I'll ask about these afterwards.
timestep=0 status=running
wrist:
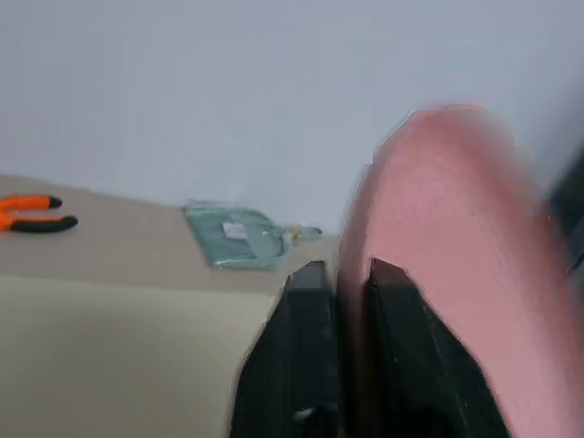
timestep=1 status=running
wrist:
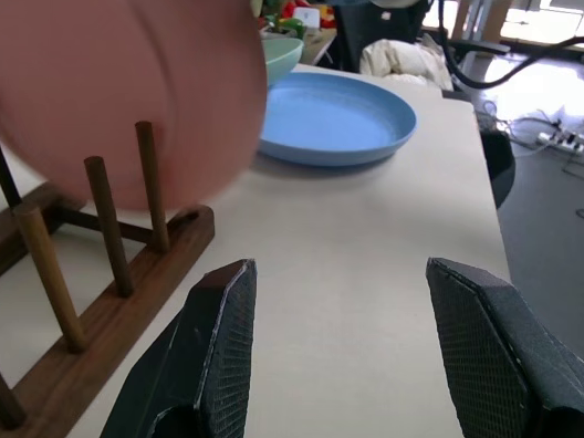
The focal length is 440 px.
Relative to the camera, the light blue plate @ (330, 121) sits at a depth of 48.7 cm.
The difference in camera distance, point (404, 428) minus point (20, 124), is -6.1 cm.
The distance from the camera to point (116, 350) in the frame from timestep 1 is 22.0 cm.
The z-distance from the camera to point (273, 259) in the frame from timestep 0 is 61.7 cm.
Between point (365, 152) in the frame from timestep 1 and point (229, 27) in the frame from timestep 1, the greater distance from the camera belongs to point (365, 152) in the frame from timestep 1.
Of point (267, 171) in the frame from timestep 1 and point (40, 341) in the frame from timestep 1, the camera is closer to point (40, 341) in the frame from timestep 1.
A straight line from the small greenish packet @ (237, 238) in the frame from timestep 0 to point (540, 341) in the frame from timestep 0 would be 45.9 cm long.
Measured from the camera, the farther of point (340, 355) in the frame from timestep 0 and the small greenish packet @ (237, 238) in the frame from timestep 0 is the small greenish packet @ (237, 238) in the frame from timestep 0.
